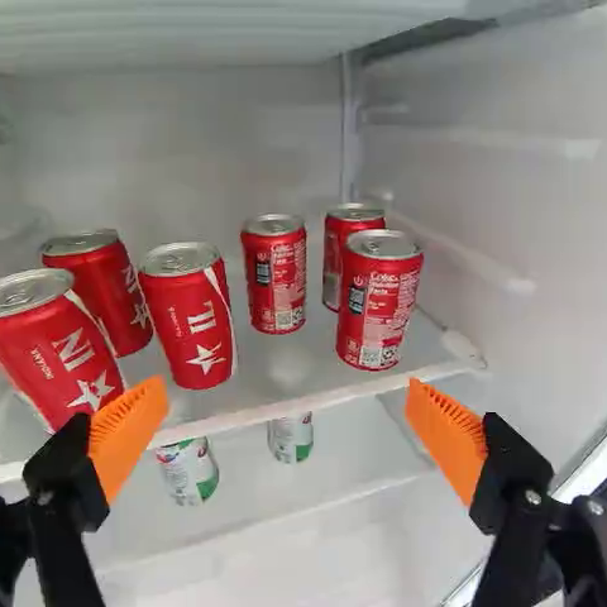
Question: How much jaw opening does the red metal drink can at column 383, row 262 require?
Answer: 5.3 cm

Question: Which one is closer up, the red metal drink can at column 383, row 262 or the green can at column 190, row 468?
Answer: the red metal drink can

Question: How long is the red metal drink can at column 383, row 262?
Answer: 10.9 cm

